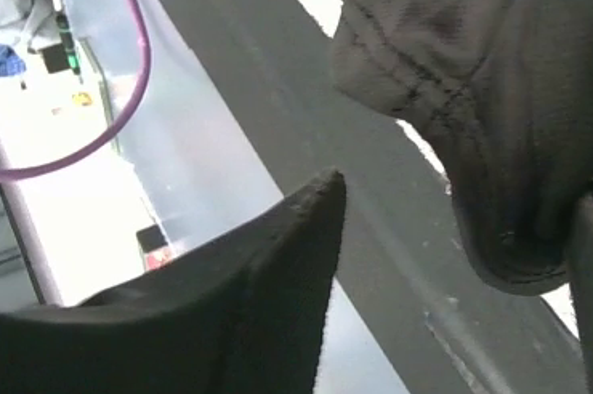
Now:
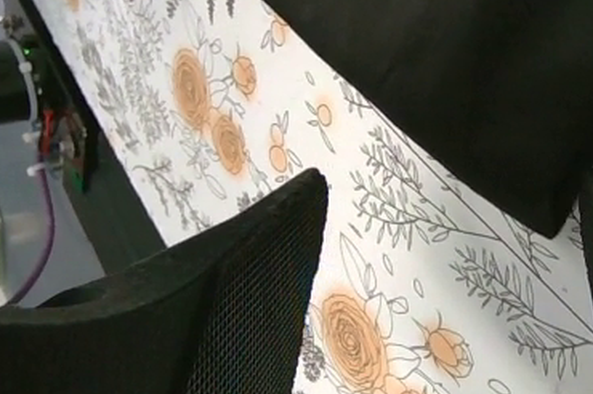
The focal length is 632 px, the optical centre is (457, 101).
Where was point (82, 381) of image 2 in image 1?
on the gripper
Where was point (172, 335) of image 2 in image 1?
on the gripper
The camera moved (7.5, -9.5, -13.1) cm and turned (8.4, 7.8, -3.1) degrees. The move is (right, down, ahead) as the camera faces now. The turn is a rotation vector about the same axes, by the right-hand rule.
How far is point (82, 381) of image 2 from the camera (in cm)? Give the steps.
Same point in image 1: it moves with the camera, so can't triangulate
Estimated depth ≈ 5.4 cm
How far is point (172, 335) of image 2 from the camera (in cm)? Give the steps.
Same point in image 1: it moves with the camera, so can't triangulate
Estimated depth ≈ 6.9 cm
